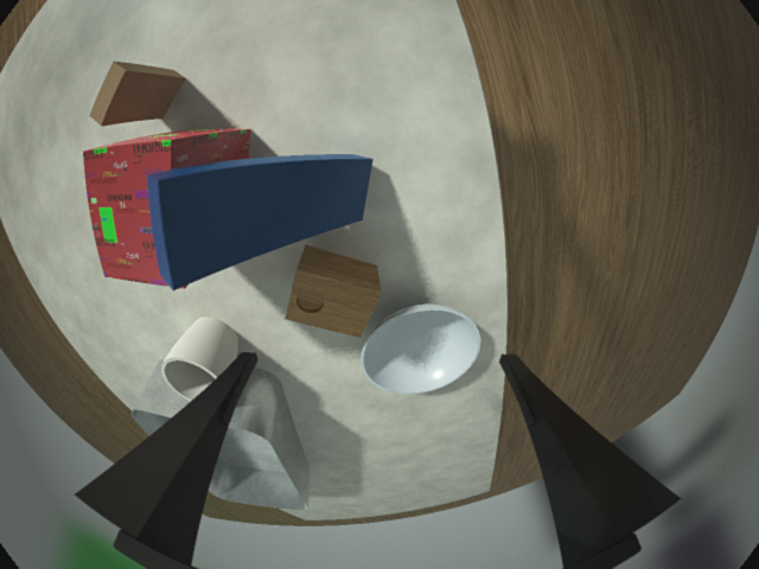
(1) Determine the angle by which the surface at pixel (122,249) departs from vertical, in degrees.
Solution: 90
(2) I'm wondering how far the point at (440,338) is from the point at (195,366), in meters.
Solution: 0.318
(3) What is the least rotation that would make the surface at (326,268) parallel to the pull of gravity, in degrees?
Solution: 0
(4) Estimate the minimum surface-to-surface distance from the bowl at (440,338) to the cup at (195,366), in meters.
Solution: 0.149
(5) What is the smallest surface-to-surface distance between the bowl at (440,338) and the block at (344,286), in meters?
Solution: 0.011
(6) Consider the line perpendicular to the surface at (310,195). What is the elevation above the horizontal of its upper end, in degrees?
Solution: 37
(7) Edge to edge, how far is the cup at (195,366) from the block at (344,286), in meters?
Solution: 0.097
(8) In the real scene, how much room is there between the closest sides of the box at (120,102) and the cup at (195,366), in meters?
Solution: 0.223
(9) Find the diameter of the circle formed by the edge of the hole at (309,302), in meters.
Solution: 0.025
